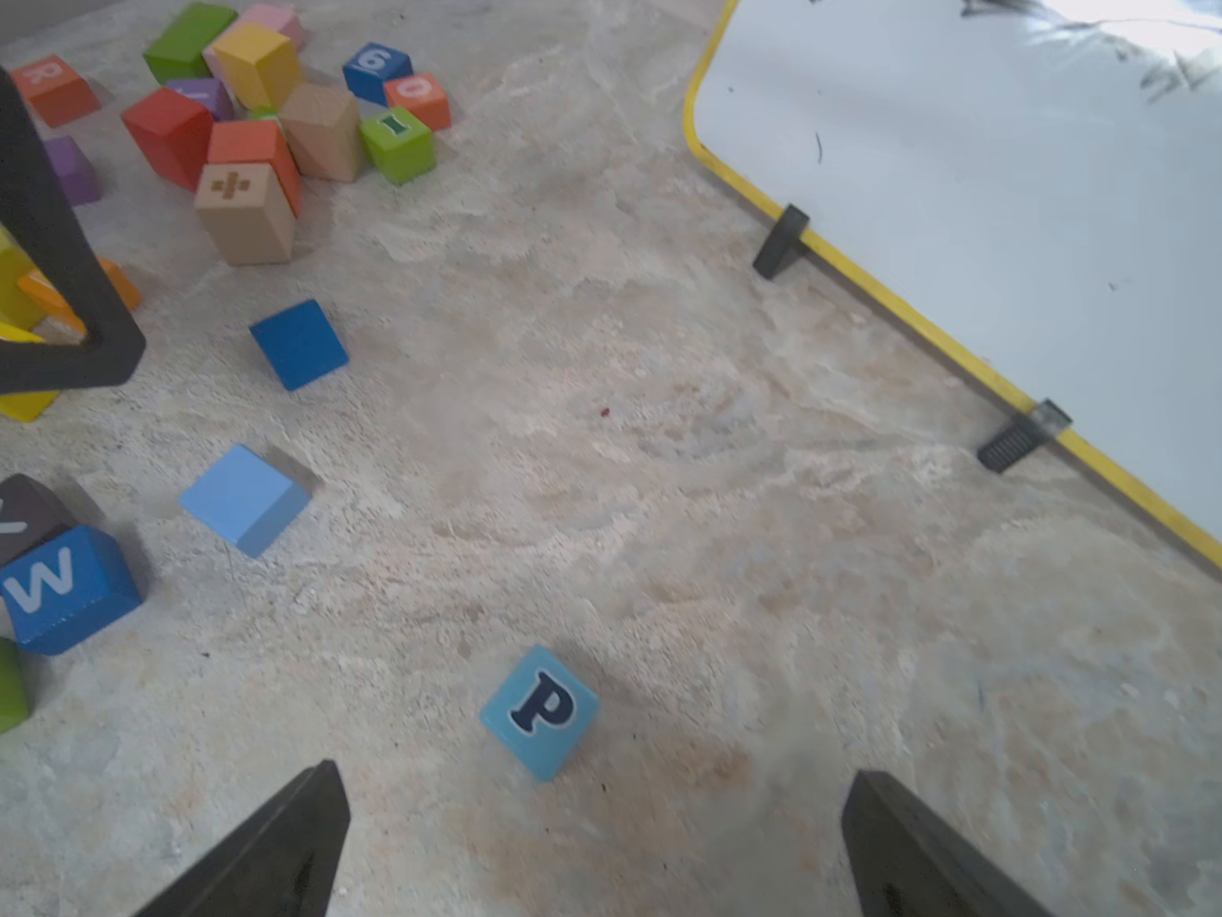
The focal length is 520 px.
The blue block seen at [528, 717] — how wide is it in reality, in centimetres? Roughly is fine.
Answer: 3
